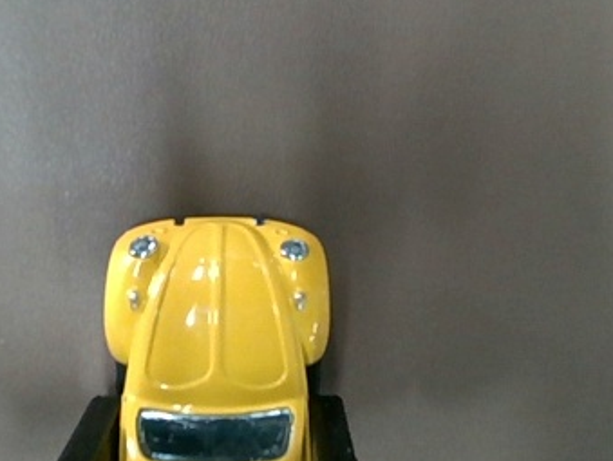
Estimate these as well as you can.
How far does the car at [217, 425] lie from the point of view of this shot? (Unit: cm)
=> 13.8 centimetres.
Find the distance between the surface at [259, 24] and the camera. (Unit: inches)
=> 6.0 inches.
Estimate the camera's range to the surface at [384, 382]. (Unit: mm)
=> 171 millimetres.
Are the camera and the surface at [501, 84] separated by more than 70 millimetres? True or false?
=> True.
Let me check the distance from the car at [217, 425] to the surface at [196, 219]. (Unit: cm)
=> 4.2 centimetres.
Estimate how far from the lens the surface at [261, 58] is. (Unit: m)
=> 0.155 metres.
